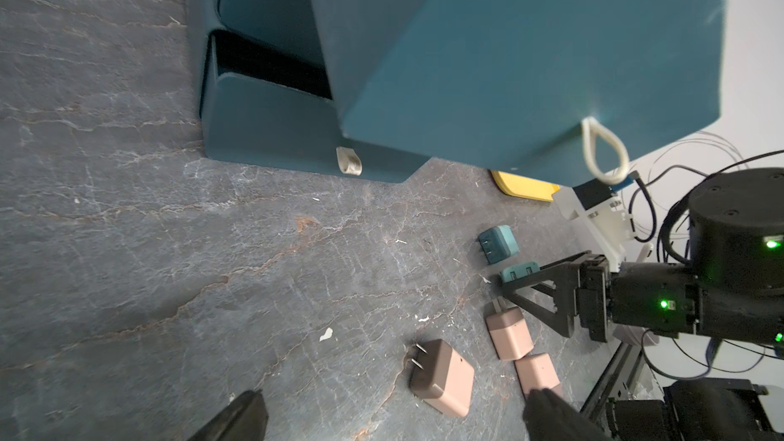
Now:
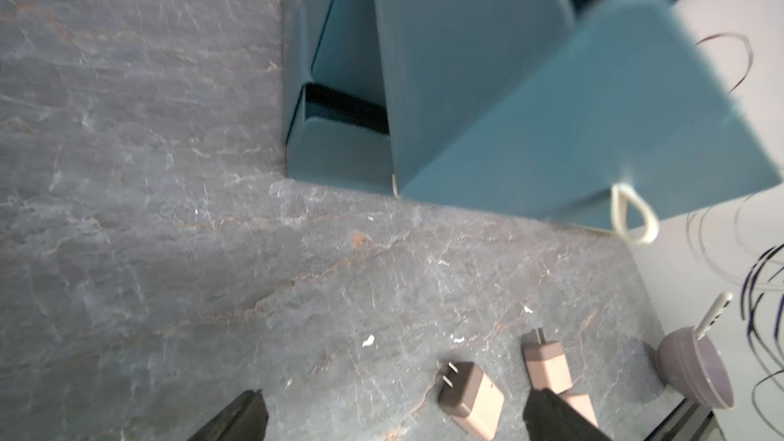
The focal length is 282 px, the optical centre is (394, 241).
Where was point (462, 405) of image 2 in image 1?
[434, 386]
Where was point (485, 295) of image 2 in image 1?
[445, 270]
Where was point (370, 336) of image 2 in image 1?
[328, 329]
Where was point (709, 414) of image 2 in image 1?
[640, 351]
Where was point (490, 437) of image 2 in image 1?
[464, 412]
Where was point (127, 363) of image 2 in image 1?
out of view
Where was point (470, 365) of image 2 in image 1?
[438, 343]
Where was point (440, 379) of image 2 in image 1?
[408, 363]
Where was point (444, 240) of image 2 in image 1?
[399, 218]
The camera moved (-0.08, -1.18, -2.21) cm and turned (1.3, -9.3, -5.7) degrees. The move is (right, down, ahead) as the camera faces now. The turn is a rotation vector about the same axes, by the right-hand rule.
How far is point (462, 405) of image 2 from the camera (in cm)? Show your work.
Same point in image 1: (434, 386)
Lens distortion: small, but non-square pixels can throw off triangulation
Estimated depth: about 22.5 cm
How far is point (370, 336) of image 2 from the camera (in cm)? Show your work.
Same point in image 1: (328, 329)
Lens distortion: small
With the camera's turn undone = (328, 329) rotated by (-1.3, 9.3, 5.7) degrees = (366, 329)
Shift in y = 329 - 336 = -7 px, too small to triangulate
Estimated depth: about 23.1 cm
